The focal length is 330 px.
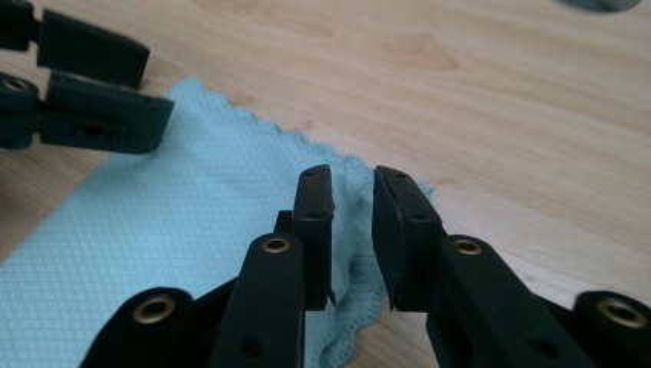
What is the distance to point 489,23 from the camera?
0.574 ft

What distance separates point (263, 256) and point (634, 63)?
19.4 cm

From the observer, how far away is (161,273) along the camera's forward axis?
4.41 inches

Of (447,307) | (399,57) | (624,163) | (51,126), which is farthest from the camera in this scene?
(399,57)

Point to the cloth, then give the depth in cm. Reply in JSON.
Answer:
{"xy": [177, 223], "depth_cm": 13.3}

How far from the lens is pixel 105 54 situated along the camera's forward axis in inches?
5.98

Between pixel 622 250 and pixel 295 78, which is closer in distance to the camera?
pixel 622 250

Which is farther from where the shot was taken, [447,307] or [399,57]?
[399,57]

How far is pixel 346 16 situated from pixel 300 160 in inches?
4.02

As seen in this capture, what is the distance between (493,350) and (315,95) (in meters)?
0.13

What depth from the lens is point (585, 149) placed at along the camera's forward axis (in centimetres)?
13.5

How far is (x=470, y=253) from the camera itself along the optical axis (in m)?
0.06

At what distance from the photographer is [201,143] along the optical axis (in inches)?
5.55

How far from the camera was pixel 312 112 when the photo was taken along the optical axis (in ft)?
0.51

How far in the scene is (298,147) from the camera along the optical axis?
0.454 feet

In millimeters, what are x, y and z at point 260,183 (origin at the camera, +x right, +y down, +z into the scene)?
(-24, 0, 126)

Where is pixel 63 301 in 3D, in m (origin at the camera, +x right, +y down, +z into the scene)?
(-0.094, 0.042, 0.119)

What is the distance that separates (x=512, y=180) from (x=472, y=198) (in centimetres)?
1.9
